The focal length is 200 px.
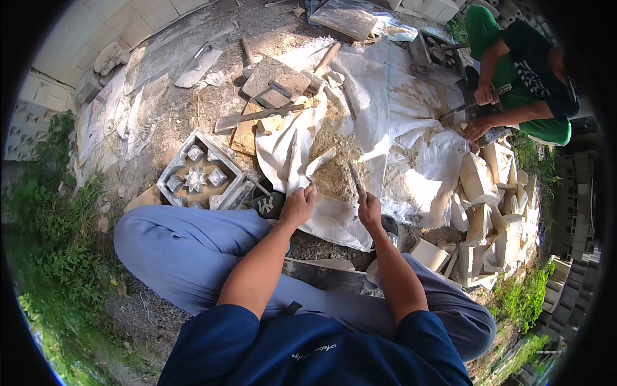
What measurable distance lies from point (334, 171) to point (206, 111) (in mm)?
536

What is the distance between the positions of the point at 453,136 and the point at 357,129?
45.7 centimetres

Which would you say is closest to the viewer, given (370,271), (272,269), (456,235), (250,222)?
(272,269)

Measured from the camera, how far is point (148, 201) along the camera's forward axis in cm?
59.8

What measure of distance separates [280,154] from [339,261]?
397 millimetres

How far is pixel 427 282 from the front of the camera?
0.432 metres

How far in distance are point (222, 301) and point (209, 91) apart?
2.452ft

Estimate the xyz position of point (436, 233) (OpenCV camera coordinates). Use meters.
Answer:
(0.561, 0.145, 0.694)

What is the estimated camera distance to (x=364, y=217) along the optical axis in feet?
1.779

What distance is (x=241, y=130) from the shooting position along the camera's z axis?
63.1 cm

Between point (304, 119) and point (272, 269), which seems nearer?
point (272, 269)

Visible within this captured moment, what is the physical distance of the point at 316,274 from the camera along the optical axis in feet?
1.788

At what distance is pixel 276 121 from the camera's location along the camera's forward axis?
61.8cm

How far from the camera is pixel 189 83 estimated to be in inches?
24.82

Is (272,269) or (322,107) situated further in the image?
(322,107)

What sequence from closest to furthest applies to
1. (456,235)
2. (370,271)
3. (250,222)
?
(250,222) < (370,271) < (456,235)

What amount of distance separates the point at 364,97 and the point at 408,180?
348mm

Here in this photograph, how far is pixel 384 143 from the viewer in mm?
645

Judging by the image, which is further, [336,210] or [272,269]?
[336,210]

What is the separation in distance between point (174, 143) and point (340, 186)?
66.5 centimetres

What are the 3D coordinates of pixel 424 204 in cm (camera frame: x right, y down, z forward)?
(46.5, 1.9, 66.6)

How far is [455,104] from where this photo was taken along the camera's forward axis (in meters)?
0.637

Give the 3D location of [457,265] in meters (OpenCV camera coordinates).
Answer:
(0.696, 0.297, 0.663)
